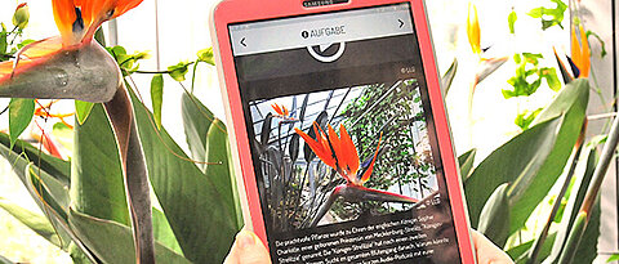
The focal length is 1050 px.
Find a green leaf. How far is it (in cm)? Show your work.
Location: (559, 151)
Opposite edges: (513, 231), (584, 80)
Size in the image = √((584 - 513)² + (231 - 80)²) = 167 px
Actual size ≈ 21.3 cm
Depth = focal length · actual size / size in the image = 1050 · 21.3 / 167 = 133.9 cm
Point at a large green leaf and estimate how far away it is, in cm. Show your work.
Location: (531, 157)
Opposite edges: (473, 224), (588, 86)
Size in the image = √((588 - 473)² + (224 - 86)²) = 180 px
Actual size ≈ 22.8 cm
Depth = focal length · actual size / size in the image = 1050 · 22.8 / 180 = 133.0 cm
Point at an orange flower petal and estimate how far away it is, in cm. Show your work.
Location: (584, 54)
Opposite edges: (582, 25), (586, 76)
Size in the image = √((586 - 582)² + (76 - 25)²) = 51 px
Actual size ≈ 7.1 cm
Depth = focal length · actual size / size in the image = 1050 · 7.1 / 51 = 146.2 cm
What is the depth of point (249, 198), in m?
0.948
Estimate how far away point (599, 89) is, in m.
1.577
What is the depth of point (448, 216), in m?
1.000
